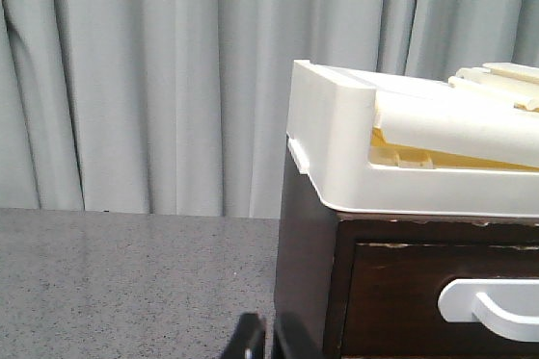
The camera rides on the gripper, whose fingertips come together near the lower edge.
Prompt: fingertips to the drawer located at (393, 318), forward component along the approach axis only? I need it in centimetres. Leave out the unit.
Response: 15.4

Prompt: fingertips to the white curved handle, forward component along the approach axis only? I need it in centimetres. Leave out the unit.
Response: 15.4

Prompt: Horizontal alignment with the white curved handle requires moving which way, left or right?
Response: right

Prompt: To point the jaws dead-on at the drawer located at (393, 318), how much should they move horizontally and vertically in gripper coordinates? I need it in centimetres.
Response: right by 7.8 / down by 9.3

